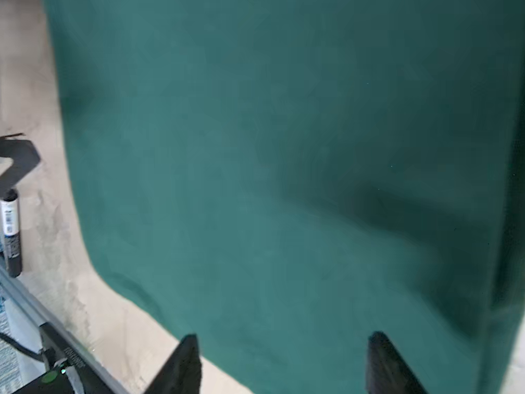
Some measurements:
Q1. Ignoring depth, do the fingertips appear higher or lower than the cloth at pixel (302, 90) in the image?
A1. lower

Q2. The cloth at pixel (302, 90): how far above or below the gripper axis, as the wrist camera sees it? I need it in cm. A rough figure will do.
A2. up 5

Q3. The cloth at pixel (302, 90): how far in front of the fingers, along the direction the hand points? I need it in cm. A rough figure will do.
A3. 5

